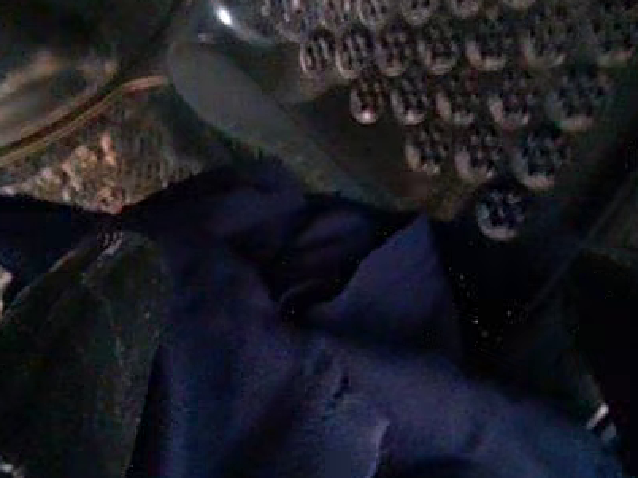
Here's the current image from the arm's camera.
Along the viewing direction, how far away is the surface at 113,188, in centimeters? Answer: Its depth is about 45.1 cm.
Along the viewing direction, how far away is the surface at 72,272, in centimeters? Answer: Its depth is about 8.1 cm.
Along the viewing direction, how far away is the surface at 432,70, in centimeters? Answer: Its depth is about 31.3 cm.
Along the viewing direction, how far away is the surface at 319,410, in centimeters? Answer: Its depth is about 14.4 cm.
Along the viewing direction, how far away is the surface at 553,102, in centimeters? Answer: Its depth is about 25.8 cm.
